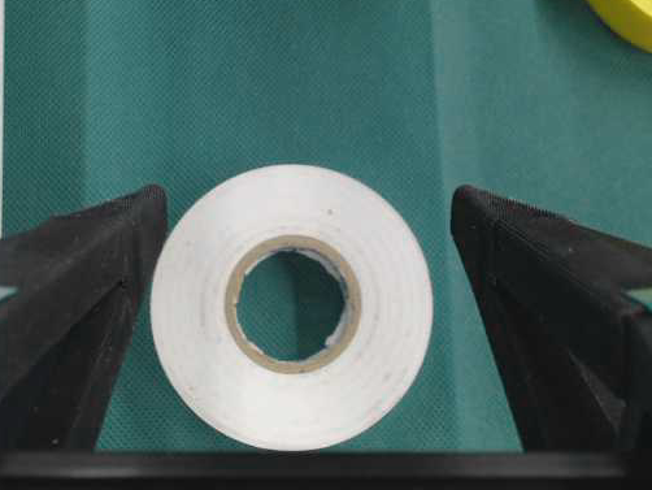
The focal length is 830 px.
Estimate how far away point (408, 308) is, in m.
0.222
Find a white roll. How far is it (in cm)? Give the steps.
Pixel: (314, 402)
Edge pixels: (151, 308), (431, 308)
Span in pixels = 431 - 151 = 280 px
Physical span ~ 7.5 cm
Depth = focal length * physical span / span in pixels = 830 * 7.5 / 280 = 22.2 cm
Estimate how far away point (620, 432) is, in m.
0.092
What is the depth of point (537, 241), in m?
0.120
